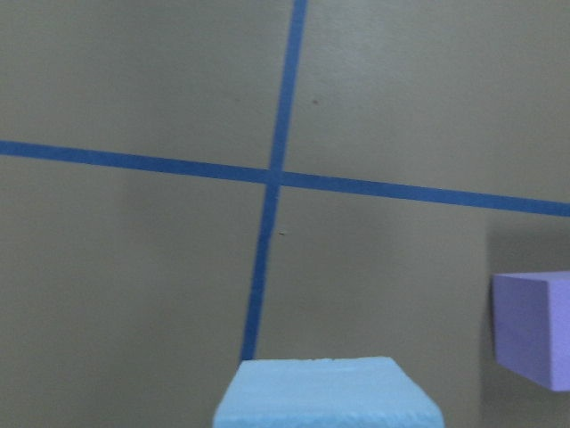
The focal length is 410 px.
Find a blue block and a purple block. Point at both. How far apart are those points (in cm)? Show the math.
Blue block: pixel (361, 392), depth ≈ 11.6 cm
Purple block: pixel (531, 302), depth ≈ 25.9 cm
Gap across the image ≈ 13.4 cm
Depth gap = 25.9 - 11.6 = 14.3 cm
Total distance = √(gap across the image² + depth gap²) = √(13.4² + 14.3²) = 19.6 cm
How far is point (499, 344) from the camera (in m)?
0.286
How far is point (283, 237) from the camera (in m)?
0.287
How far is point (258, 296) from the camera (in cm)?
28.4
